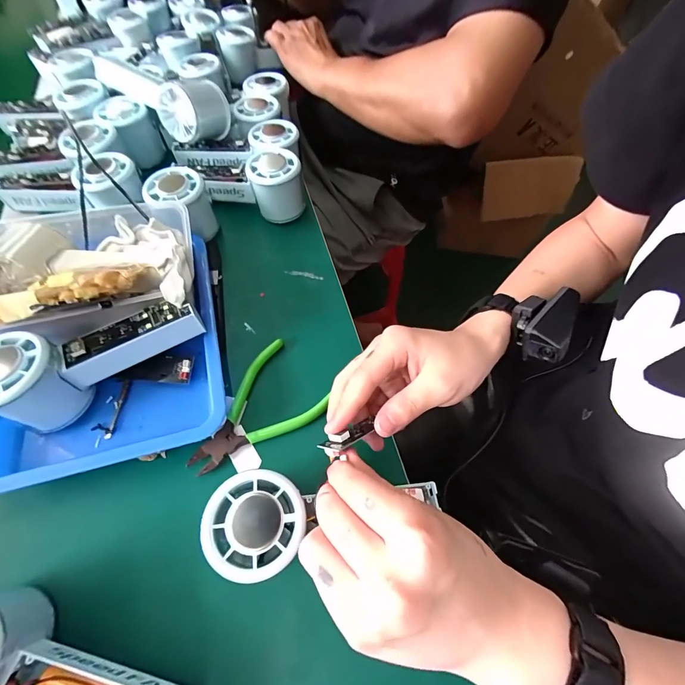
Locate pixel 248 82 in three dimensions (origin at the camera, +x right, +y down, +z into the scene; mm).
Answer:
(-120, -330, 438)

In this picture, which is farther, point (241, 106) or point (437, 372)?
point (241, 106)

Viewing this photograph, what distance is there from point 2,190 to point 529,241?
4.840 feet

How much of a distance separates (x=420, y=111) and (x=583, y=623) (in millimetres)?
477

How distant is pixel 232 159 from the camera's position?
16.23 inches

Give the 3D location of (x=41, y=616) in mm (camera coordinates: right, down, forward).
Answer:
(-177, 161, 203)

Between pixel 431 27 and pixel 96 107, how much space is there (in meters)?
0.433

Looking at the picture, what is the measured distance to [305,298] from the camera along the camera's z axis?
35.6cm

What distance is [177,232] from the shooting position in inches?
12.42

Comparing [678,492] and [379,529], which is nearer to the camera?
[379,529]

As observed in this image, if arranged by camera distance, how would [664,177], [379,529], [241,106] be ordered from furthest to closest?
1. [241,106]
2. [664,177]
3. [379,529]

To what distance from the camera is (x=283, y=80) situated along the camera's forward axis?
45.1 cm

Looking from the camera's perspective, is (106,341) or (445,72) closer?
(106,341)

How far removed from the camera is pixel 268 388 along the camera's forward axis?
0.309m

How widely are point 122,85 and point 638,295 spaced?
55.2cm

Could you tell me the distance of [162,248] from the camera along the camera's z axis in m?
0.292

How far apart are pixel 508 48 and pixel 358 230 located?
33.8 cm

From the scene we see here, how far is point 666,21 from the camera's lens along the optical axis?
245 millimetres

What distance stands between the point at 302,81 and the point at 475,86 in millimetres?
310

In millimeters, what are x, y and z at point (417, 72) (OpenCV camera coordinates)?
(87, -311, 397)

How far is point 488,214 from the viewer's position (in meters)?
1.112

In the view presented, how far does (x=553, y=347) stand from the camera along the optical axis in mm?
257

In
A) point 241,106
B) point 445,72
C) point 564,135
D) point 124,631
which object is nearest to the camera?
point 124,631
